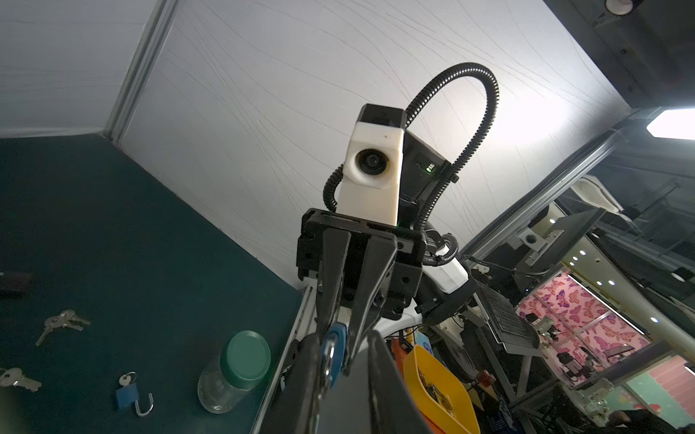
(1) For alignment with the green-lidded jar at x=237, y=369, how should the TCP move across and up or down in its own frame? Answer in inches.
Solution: left by 6.4 and down by 11.6
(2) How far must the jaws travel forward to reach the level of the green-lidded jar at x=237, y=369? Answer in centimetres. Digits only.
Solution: 17.5
